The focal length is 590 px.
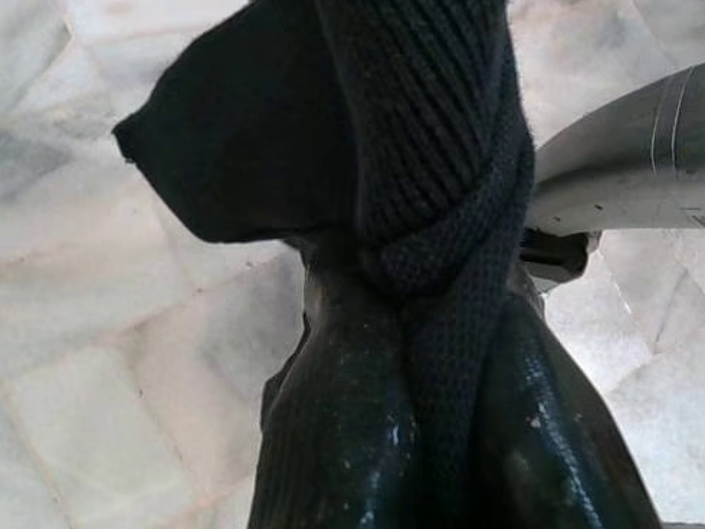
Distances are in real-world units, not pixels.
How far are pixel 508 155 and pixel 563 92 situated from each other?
3.259 ft

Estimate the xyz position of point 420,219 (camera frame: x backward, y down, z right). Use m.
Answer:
(-0.063, -0.005, 0.007)

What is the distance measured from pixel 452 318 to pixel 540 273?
1.455ft

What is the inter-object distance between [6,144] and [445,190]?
37.77 inches

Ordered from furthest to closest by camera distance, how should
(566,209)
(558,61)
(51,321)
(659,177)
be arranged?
(558,61) > (51,321) > (566,209) > (659,177)

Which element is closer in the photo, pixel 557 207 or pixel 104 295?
pixel 557 207

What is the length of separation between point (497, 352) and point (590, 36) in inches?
43.11

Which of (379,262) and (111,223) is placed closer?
(379,262)

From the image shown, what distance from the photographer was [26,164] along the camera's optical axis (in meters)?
0.849

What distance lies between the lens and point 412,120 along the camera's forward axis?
0.199 ft

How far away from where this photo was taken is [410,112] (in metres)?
0.060

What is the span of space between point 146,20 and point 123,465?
663 millimetres

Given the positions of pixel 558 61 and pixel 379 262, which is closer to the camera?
pixel 379 262

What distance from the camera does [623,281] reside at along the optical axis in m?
0.874

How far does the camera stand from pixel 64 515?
731mm

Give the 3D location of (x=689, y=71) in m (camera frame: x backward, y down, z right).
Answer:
(-0.309, -0.106, 0.185)

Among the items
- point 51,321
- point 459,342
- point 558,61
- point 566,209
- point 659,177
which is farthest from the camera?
point 558,61

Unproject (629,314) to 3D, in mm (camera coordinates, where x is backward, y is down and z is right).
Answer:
(-862, 74, 413)

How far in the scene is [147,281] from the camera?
816mm

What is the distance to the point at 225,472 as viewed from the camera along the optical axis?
0.760 m

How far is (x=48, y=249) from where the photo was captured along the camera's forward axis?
32.19 inches

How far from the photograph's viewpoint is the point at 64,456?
0.748 metres

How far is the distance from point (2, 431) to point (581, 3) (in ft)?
3.665
